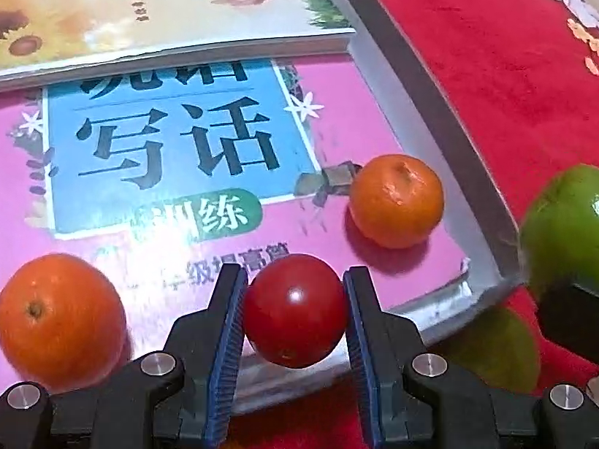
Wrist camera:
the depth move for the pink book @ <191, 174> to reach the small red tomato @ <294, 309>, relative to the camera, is closer
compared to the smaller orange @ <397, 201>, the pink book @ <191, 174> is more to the left in this shot.
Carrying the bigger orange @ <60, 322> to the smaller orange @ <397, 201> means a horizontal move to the right in the frame.
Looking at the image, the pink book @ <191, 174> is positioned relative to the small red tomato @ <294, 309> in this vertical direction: up.
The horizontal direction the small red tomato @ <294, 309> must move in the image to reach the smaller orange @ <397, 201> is right.
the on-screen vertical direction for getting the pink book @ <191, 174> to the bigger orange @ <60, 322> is down
